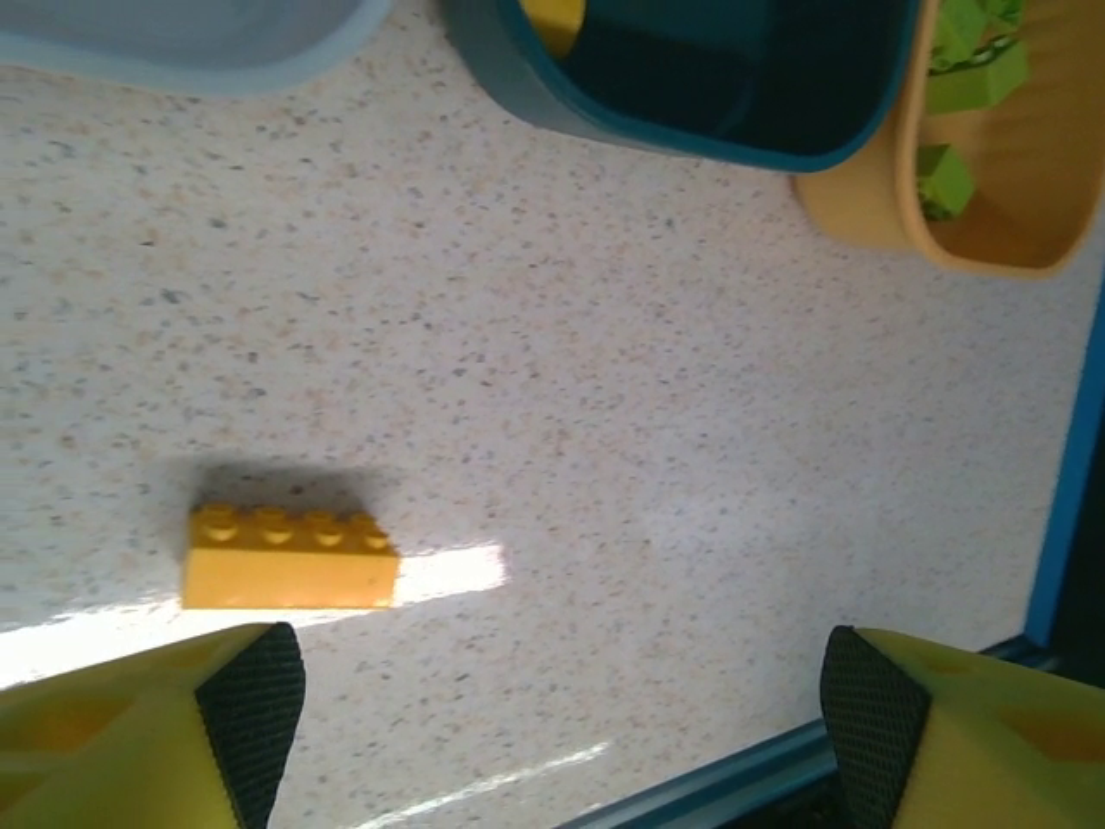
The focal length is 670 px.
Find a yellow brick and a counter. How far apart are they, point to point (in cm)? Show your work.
Yellow brick: at (289, 556), depth ≈ 20.5 cm
Counter: at (691, 432), depth ≈ 31.4 cm
Difference in the image plane ≈ 15.0 cm
Depth difference = 31.4 − 20.5 = 10.9 cm
Distance = √(difference in the image plane² + depth difference²) = √(15.0² + 10.9²) = 18.5 cm
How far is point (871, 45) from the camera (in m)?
0.244
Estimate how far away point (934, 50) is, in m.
0.296
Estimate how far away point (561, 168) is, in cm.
25.3
